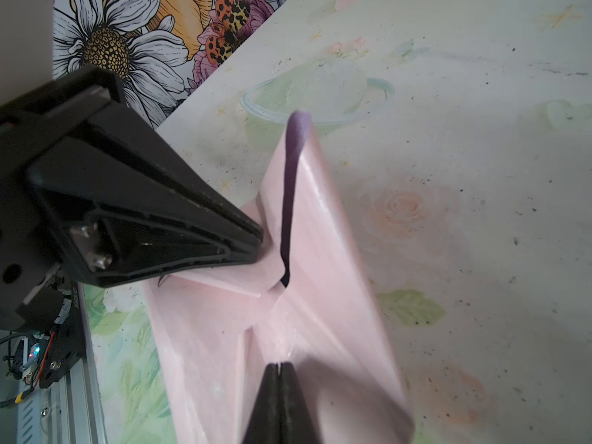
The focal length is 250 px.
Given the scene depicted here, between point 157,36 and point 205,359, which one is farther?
point 157,36

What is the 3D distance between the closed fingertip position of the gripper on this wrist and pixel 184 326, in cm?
5.2

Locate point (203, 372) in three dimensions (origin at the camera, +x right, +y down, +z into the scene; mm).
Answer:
(-40, 61, 102)

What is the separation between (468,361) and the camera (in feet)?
0.597

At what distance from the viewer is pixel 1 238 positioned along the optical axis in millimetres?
69

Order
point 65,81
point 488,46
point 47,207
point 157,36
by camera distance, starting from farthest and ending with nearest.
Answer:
point 157,36, point 488,46, point 65,81, point 47,207

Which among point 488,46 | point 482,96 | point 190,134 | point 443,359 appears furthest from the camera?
point 190,134

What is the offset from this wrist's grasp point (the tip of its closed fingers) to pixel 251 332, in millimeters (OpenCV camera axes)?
(-12, -9, 16)

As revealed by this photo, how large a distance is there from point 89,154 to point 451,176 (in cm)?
28.2

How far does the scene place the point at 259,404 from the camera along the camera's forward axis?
69 mm

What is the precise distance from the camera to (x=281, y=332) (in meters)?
0.103

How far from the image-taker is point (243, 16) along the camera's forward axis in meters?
0.628

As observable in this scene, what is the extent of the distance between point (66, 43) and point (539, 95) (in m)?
0.717

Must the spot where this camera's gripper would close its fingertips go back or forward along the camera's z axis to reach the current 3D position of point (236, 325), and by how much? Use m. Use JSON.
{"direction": "forward", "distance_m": 0.018}

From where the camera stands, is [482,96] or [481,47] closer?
[482,96]

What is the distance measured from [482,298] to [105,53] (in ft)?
2.324

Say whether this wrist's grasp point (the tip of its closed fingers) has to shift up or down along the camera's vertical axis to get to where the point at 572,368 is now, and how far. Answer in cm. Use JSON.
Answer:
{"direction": "down", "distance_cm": 3.1}

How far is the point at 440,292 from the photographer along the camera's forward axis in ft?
0.684

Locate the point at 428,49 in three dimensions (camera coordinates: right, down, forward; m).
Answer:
(0.174, -0.214, 0.356)

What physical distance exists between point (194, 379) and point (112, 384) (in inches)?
10.65

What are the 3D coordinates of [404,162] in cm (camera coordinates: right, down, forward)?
(11.6, -5.9, 28.2)

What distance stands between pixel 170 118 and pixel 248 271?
55.8 centimetres

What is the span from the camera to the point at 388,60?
375 millimetres

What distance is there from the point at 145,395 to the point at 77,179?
10.80 inches

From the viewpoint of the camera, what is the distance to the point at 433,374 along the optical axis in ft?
0.604

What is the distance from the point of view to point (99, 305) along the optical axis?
13.46 inches

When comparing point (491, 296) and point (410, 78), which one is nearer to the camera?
point (491, 296)
